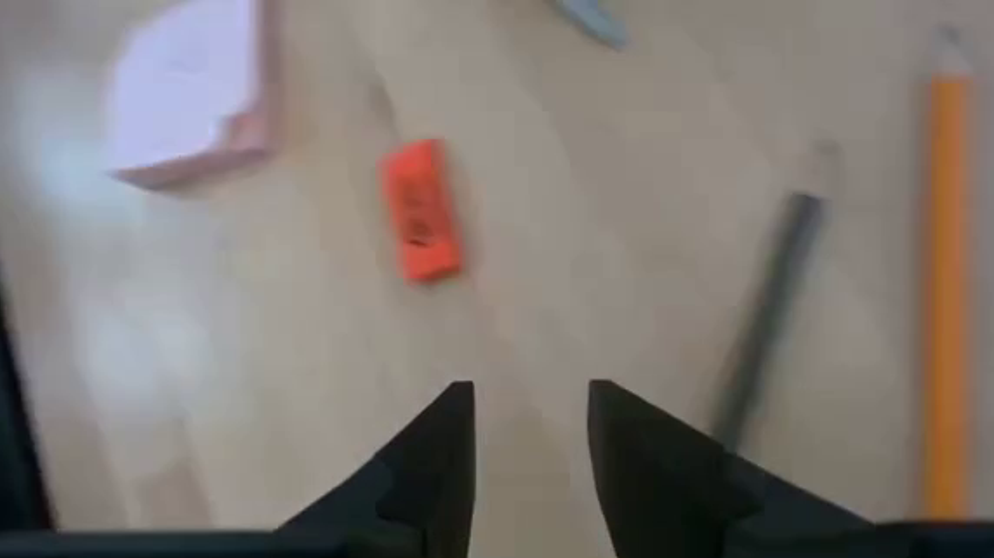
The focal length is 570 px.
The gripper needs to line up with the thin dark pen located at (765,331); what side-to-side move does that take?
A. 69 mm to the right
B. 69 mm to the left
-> A
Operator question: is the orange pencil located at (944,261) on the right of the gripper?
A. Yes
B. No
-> A
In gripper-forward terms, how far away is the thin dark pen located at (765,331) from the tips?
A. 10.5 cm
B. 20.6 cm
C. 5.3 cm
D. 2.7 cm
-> C
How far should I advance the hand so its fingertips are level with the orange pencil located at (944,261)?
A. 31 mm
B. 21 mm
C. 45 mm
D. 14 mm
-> C
